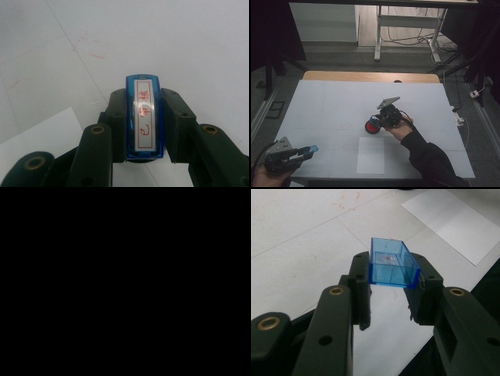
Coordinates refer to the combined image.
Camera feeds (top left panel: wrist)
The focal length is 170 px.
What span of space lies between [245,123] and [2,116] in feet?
0.823

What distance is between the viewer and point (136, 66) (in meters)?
0.200

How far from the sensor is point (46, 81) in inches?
7.83

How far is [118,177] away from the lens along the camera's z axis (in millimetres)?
150

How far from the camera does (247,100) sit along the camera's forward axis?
172 millimetres

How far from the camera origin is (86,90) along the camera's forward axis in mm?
190

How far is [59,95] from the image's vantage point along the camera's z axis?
190 mm

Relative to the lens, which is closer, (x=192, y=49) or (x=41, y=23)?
(x=192, y=49)

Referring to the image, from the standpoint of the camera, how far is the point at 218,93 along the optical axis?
0.586 ft

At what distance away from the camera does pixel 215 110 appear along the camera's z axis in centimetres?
17.0

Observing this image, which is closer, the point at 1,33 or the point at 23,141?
the point at 23,141

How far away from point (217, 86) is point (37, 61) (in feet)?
0.708

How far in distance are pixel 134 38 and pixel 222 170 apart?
0.195 meters

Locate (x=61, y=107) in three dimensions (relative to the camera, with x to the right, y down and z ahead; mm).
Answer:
(-67, 15, 183)

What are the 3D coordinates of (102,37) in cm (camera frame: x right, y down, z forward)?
(-2.9, -7.3, 22.3)

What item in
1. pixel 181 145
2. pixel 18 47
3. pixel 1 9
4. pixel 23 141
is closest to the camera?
pixel 181 145

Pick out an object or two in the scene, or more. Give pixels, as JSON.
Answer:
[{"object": "blue stamp", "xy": [144, 117]}]

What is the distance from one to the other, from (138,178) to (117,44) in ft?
0.511
